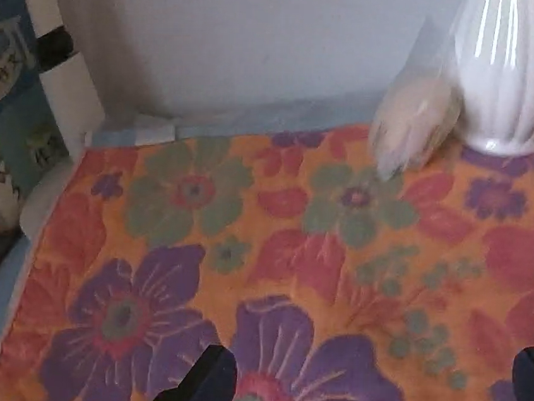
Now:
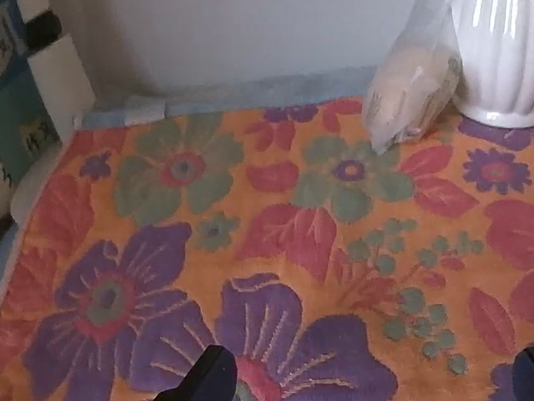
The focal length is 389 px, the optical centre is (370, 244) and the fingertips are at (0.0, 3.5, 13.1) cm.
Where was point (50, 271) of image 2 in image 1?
[63, 286]
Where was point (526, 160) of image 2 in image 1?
[523, 187]
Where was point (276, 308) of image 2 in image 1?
[288, 328]
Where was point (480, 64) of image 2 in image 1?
[481, 94]
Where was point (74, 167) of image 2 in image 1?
[86, 186]
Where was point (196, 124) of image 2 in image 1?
[206, 148]
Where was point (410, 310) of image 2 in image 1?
[414, 331]
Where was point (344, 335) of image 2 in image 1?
[354, 353]
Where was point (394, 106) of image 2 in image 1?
[399, 137]
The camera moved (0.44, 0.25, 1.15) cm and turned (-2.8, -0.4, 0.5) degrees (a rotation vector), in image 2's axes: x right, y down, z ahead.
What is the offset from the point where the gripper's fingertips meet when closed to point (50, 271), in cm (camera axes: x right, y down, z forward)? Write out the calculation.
Match in image 1: (63, 286)
Lens distortion: too large to triangulate
Depth ≈ 17.5 cm
Right of the camera ≈ -19.2 cm
Down from the camera ≈ 1.6 cm
From the fingertips = (right, down, depth) - fingertips = (-19.2, 1.6, 17.5) - (0.0, 3.5, 13.1) = (-19.2, -1.9, 4.4) cm
Is that point where the fingertips would close? no
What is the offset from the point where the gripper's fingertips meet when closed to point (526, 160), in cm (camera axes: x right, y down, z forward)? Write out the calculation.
Match in image 1: (523, 187)
Lens distortion: too large to triangulate
Depth ≈ 21.4 cm
Right of the camera ≈ 9.2 cm
Down from the camera ≈ -5.0 cm
From the fingertips = (right, down, depth) - fingertips = (9.2, -5.0, 21.4) - (0.0, 3.5, 13.1) = (9.2, -8.5, 8.3) cm
Is that point where the fingertips would close? no
